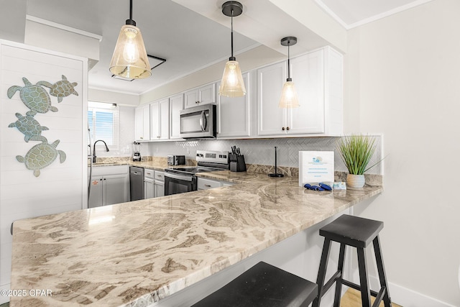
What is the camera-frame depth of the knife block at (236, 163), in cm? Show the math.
Edges: (237, 154), (237, 172)
Physical size parallel to the image plane ≈ 23.1 cm
Apparent size = 172 - 154 = 18 px
Focal length ≈ 240 px
Distance from the camera = focal length · physical size / apparent size = 240 · 23.1 / 18 = 308.0 cm
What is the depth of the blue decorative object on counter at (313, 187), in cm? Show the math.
Edges: (303, 186), (324, 189)
Physical size parallel to the image plane ≈ 15.8 cm
Apparent size = √((324 - 303)² + (189 - 186)²) = 21 px
Distance from the camera = focal length · physical size / apparent size = 240 · 15.8 / 21 = 180.6 cm
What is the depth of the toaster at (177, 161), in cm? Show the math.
Edges: (167, 160), (185, 160)
Physical size parallel to the image plane ≈ 32.8 cm
Apparent size = 185 - 167 = 18 px
Distance from the camera = focal length · physical size / apparent size = 240 · 32.8 / 18 = 437.3 cm
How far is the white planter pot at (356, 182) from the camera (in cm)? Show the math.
Edges: (346, 181), (365, 181)
Physical size parallel to the image plane ≈ 15.7 cm
Apparent size = 365 - 346 = 19 px
Distance from the camera = focal length · physical size / apparent size = 240 · 15.7 / 19 = 198.3 cm
